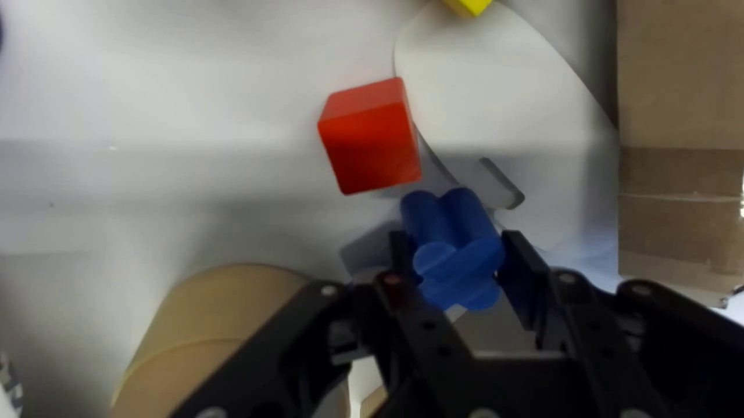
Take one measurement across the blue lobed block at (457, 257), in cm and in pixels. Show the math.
Real size ≈ 4.9 cm
Edges: (444, 193), (468, 310)
Size in the image = √((468 − 444)² + (310 − 193)²) = 119 px
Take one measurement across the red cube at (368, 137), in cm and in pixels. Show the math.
Real size ≈ 2.9 cm
Edges: (324, 147), (413, 127)
Size in the image = √((413 − 324)² + (147 − 127)²) = 91 px
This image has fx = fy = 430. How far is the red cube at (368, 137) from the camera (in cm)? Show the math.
Distance = focal length × real size / size in the image = 430 × 2.9 / 91 = 13.7 cm
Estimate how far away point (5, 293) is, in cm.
18.9
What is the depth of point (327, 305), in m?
0.11
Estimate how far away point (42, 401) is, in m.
0.23
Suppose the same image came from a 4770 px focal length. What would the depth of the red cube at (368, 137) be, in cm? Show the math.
Distance = focal length × real size / size in the image = 4770 × 2.9 / 91 = 152.0 cm
